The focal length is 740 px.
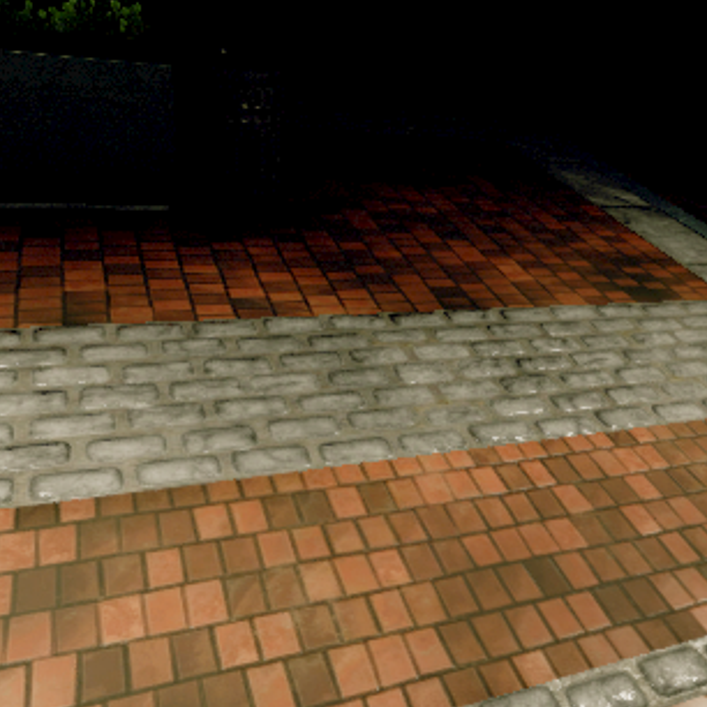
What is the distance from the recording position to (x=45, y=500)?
8.86 feet

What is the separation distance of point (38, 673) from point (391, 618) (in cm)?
100

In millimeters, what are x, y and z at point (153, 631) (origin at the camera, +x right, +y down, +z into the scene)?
(-583, 837, 2242)

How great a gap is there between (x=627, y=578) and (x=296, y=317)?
223cm

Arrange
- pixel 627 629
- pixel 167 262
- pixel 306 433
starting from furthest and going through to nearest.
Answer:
pixel 167 262 → pixel 306 433 → pixel 627 629

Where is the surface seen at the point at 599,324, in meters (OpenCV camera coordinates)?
(1.49, -0.17, 4.33)

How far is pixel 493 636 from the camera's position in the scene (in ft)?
7.42

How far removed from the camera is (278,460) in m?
2.97

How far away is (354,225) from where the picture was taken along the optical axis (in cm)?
539

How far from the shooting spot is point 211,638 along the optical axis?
7.33ft

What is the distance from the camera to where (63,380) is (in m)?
3.36

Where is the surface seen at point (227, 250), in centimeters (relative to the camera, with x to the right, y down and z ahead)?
(-72, -59, 479)

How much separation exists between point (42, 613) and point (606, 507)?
6.69 feet

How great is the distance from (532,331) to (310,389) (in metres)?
1.43

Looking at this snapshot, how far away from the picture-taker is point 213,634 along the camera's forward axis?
225 cm

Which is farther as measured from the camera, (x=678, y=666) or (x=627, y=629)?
(x=627, y=629)

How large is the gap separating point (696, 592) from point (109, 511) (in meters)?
2.12

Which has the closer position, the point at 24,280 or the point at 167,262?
the point at 24,280

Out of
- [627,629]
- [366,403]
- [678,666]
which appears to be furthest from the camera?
[366,403]

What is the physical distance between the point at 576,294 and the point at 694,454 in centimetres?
171

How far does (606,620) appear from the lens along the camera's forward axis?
233 centimetres

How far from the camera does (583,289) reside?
4806 millimetres

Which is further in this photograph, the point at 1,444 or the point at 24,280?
the point at 24,280
